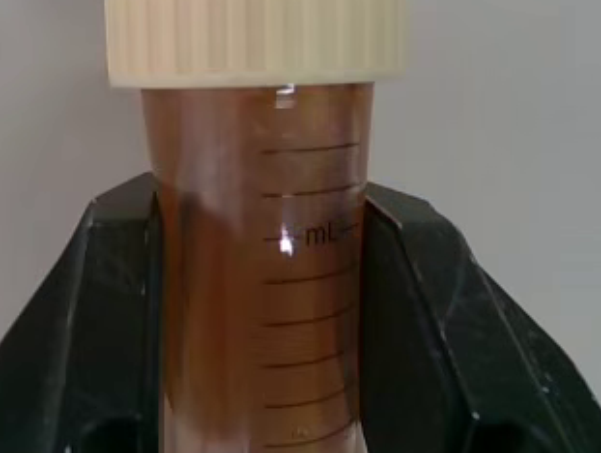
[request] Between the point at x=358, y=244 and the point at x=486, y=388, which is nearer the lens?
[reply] the point at x=486, y=388
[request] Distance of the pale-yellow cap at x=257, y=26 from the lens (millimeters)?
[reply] Around 78 mm.
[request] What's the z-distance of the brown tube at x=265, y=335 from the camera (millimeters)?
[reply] 86 mm or so.
